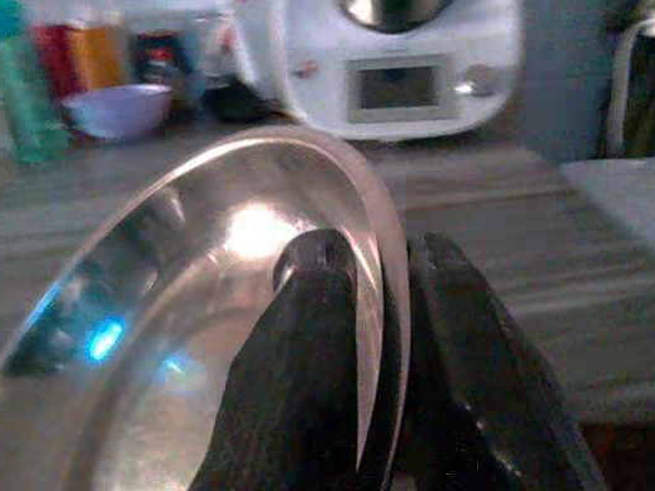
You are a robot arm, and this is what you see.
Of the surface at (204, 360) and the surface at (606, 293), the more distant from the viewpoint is the surface at (606, 293).
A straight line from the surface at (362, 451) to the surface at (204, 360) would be 4.6 in long.
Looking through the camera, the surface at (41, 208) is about 19.1 in away.
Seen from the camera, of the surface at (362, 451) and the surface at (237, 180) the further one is the surface at (237, 180).
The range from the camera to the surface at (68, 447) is 7.0 in.
